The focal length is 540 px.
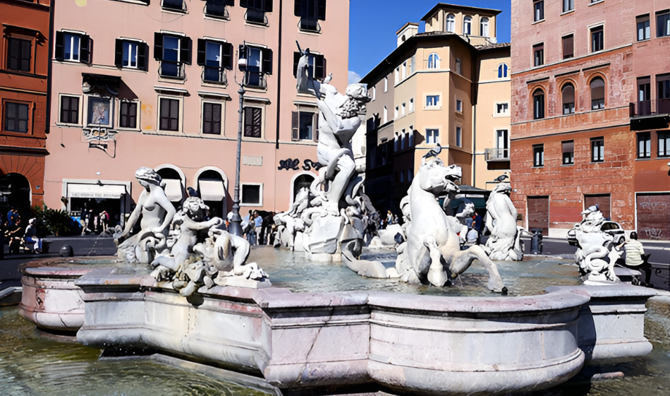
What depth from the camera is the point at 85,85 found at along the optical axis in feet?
92.5

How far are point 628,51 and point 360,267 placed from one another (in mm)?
28817

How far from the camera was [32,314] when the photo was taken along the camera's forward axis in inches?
220

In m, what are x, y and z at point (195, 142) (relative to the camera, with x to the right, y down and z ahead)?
(-7.76, -3.10, 30.09)

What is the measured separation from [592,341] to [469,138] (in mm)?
37481

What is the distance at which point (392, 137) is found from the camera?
44812mm

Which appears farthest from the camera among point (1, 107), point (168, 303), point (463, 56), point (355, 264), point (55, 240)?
point (463, 56)

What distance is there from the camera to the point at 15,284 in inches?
385

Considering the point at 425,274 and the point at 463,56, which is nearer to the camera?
the point at 425,274

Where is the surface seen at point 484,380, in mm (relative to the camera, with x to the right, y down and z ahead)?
(993, 1211, 3580)

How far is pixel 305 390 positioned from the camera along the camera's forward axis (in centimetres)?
376

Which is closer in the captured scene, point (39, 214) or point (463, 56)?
point (39, 214)

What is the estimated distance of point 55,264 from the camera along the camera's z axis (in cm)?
634

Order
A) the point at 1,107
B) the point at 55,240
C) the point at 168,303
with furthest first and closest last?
the point at 1,107
the point at 55,240
the point at 168,303

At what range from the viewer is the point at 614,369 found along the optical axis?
15.1 ft

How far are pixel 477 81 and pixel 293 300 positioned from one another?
132ft

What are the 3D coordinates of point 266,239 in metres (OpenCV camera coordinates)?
(-2.25, 1.37, 17.83)

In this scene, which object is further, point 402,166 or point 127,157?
point 402,166

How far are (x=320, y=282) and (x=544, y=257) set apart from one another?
5449mm

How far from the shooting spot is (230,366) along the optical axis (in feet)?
14.0

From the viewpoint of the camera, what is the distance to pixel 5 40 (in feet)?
91.7

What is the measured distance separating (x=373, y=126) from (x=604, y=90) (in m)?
24.3

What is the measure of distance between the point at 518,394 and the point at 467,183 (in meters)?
37.6
